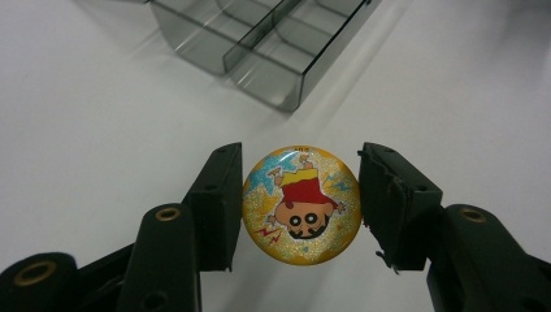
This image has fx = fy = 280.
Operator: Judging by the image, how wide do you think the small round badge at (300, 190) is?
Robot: ~3.7 cm
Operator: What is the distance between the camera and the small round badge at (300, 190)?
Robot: ~9.1 cm
